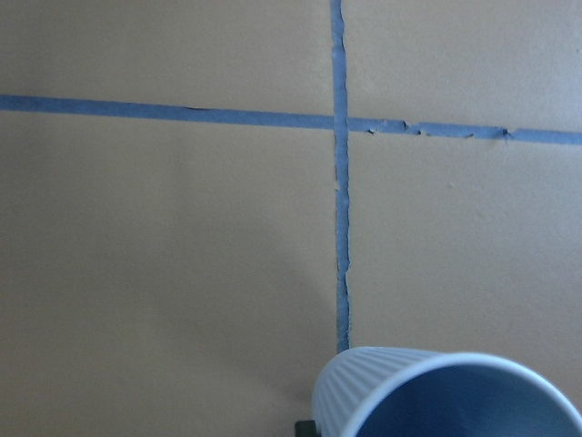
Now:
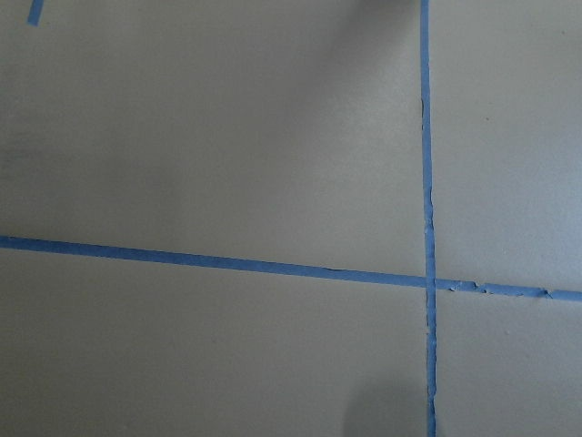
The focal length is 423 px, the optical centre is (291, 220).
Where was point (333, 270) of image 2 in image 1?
[196, 109]
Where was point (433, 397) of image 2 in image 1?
[345, 273]
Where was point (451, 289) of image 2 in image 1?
[370, 131]
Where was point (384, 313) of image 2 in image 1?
[273, 165]
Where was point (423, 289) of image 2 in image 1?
[330, 132]
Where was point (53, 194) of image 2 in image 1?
out of view
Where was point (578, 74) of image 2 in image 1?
out of view
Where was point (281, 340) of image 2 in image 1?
[120, 206]
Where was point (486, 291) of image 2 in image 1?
[422, 133]
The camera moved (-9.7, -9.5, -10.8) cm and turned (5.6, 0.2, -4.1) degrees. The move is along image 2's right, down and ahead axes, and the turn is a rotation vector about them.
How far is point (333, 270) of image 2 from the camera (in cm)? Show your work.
Same point in image 1: (196, 109)
Lens distortion: small
Without the rotation = (196, 109) rotated by (-5.6, -0.2, 4.1) degrees = (203, 146)
Parallax in x = 203 - 333 = -130 px
Pixels from centre = 203 - 291 = -88 px
Depth = (focal length · move right - pixels from centre · move ahead) / parallax = (423 · (-9.7) - (-88) · (-10.8)) / (-130) = (-4103.1 - 950.4) / (-130) = -5053.5 / (-130) = 38.9 cm
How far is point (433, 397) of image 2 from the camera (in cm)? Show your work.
Same point in image 1: (345, 273)
Lens distortion: small
Without the rotation = (345, 273) rotated by (-5.6, -0.2, 4.1) degrees = (339, 319)
Parallax in x = 339 - 433 = -94 px
Pixels from centre = 339 - 291 = 48 px
Depth = (focal length · move right - pixels from centre · move ahead) / parallax = (423 · (-9.7) - 48 · (-10.8)) / (-94) = (-4103.1 - (-518.4)) / (-94) = -3584.7 / (-94) = 38.1 cm
